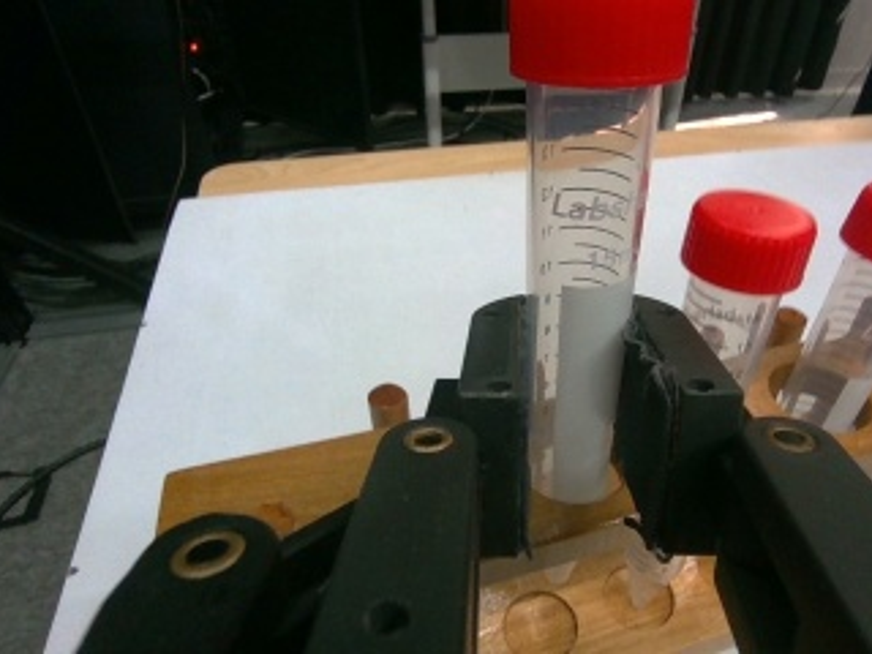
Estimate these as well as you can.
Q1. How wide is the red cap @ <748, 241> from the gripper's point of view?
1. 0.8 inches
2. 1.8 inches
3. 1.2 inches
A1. 1. 0.8 inches

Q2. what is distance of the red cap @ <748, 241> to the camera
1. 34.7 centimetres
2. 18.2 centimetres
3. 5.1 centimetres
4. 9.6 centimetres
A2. 4. 9.6 centimetres

